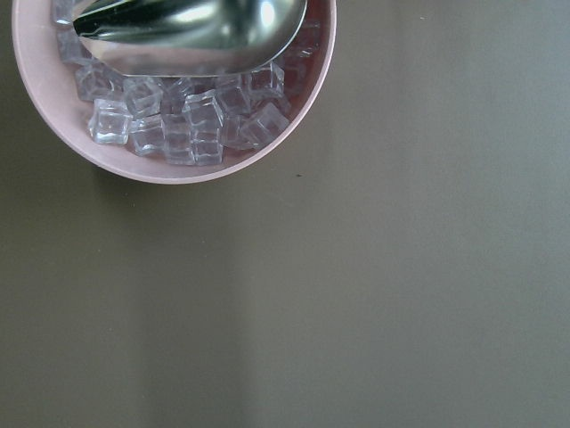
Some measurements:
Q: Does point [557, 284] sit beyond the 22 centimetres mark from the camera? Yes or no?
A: yes
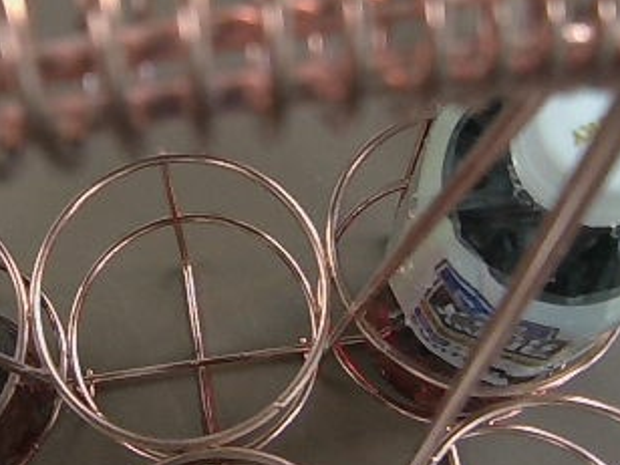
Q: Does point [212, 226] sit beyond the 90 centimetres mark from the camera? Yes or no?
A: no
